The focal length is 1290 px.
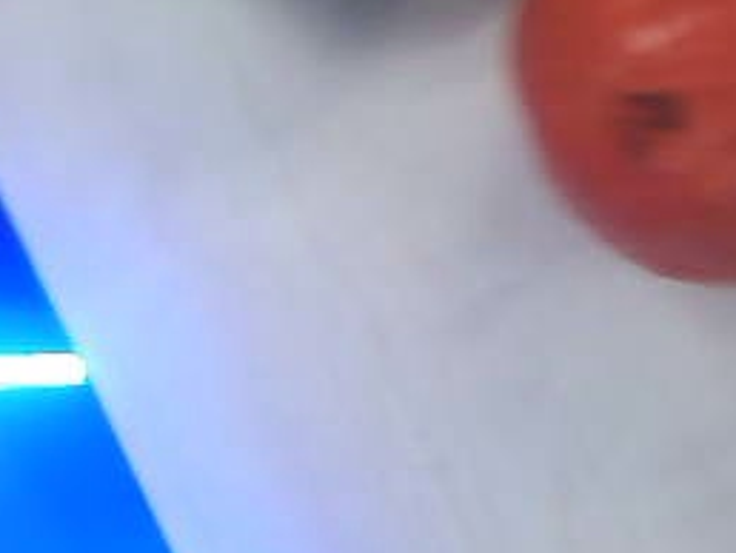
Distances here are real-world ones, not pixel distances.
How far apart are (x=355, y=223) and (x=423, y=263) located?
0.73 inches

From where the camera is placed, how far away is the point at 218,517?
30.7cm

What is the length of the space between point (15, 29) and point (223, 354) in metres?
0.096

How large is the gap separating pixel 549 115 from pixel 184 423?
12.9cm

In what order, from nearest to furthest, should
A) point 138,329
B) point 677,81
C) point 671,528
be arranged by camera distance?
1. point 677,81
2. point 671,528
3. point 138,329

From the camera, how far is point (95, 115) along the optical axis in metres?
0.314

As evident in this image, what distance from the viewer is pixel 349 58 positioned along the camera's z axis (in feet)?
0.977

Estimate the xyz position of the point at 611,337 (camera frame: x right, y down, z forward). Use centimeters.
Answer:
(5.3, 1.3, 28.4)

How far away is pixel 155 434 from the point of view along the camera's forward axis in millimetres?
311

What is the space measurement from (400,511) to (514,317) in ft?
0.170

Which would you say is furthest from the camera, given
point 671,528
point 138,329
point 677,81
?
point 138,329

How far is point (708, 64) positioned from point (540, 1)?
34mm

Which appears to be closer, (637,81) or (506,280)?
(637,81)

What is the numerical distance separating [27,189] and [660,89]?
17.0 cm

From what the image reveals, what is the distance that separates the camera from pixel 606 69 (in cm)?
21.7

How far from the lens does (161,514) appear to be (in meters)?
0.311

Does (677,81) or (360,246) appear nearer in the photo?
(677,81)

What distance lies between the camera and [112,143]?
31.3 centimetres

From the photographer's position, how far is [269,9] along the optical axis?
0.302 meters

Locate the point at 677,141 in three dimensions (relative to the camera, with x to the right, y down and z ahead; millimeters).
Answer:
(51, -22, 212)

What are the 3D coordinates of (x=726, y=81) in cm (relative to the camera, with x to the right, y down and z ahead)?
(5.7, -3.1, 20.9)

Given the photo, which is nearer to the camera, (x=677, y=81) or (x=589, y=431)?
(x=677, y=81)

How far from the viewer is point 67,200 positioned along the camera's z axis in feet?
1.037
